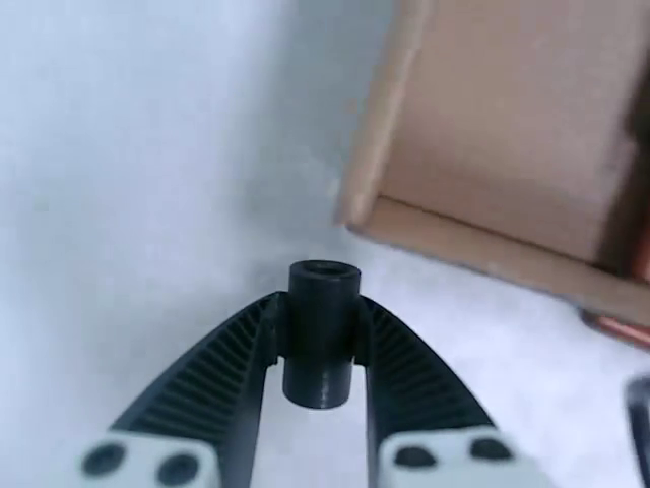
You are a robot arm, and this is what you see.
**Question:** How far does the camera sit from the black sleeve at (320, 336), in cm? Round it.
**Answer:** The camera is 12 centimetres from the black sleeve at (320, 336).

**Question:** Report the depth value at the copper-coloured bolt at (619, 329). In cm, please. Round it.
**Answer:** It's 12 centimetres away.

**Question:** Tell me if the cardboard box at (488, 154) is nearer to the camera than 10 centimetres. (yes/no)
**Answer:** No

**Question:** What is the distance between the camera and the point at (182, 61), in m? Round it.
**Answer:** It's about 0.13 metres away.

